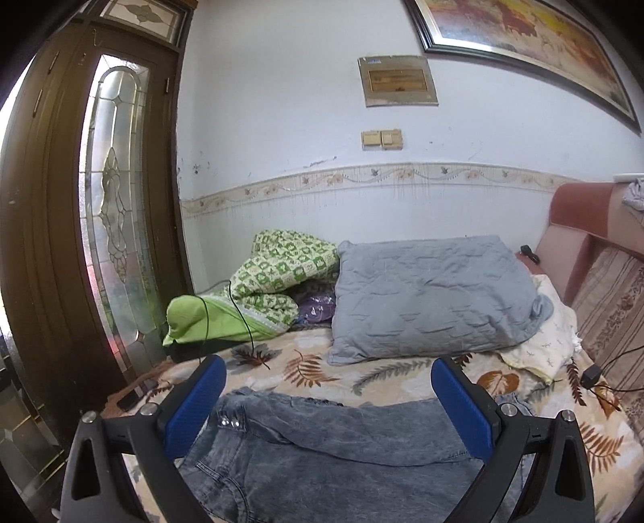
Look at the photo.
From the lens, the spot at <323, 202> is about 1041 mm away.
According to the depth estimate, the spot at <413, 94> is 802 mm from the camera.
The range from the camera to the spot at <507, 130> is 735 mm.
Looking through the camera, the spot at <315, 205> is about 1052 mm away.
